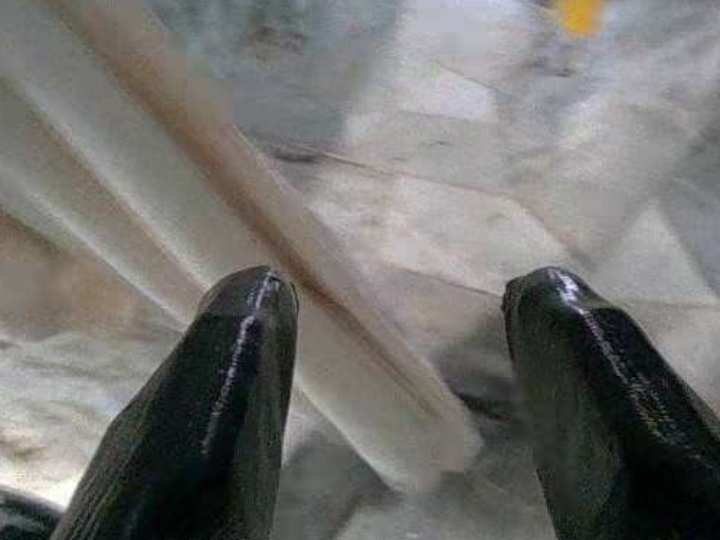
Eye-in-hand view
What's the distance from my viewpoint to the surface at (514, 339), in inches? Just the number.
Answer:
3.8
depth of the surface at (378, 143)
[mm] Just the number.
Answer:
913
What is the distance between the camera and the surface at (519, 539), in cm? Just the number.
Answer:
63.6
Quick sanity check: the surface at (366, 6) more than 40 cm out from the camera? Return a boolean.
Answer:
True
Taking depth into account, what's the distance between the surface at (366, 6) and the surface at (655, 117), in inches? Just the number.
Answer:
21.3
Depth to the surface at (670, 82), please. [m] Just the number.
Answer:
0.865
